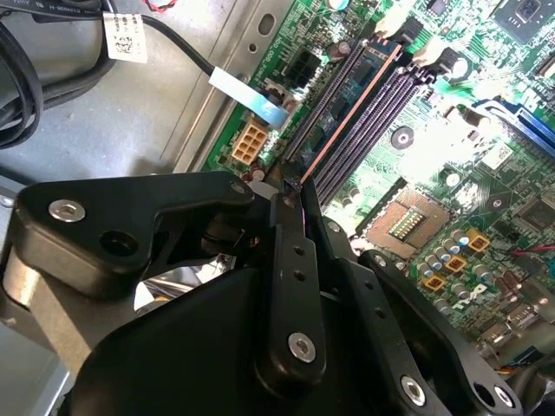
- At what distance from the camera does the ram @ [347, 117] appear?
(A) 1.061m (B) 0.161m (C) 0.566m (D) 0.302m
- B
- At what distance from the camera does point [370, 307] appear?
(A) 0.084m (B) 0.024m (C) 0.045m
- A
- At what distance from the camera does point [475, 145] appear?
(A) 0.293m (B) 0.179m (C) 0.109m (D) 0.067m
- B
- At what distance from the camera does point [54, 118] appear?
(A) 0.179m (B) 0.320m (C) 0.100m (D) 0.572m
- A
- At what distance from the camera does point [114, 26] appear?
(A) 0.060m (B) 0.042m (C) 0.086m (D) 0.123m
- D
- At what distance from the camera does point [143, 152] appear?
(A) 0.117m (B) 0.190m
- B
